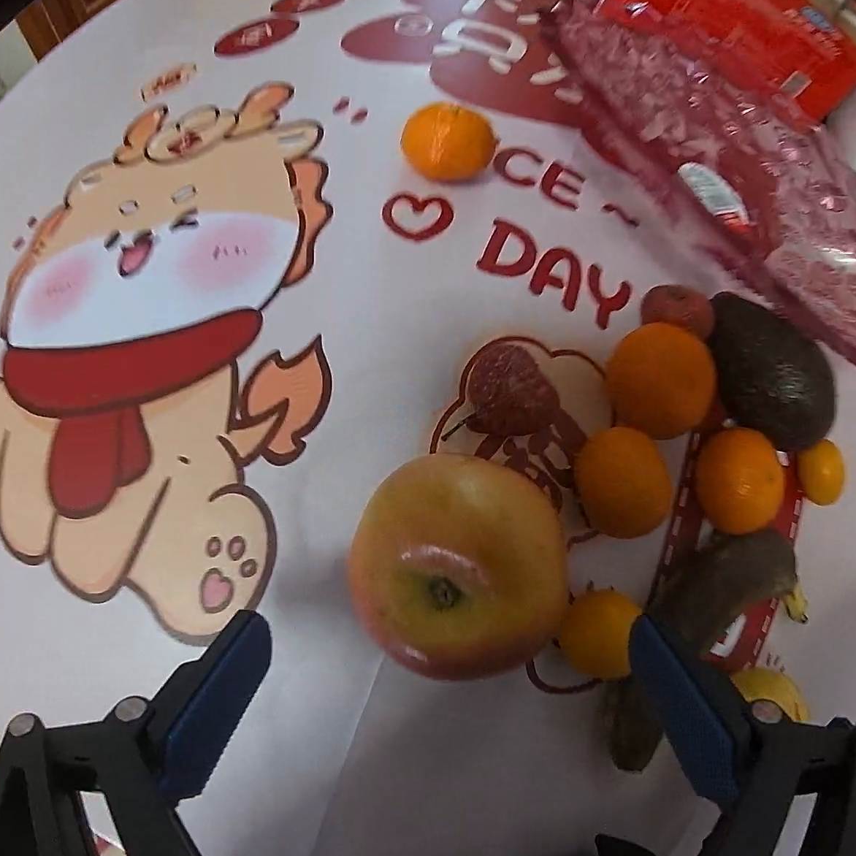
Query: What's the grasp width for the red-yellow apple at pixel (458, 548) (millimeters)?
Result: Just about 58 mm.
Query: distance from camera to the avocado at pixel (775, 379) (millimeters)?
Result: I'd estimate 146 mm.
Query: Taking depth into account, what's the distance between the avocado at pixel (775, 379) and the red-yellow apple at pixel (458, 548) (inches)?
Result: It comes to 6.0 in.
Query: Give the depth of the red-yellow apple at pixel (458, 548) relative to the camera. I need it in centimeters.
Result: Maybe 10.7 cm.
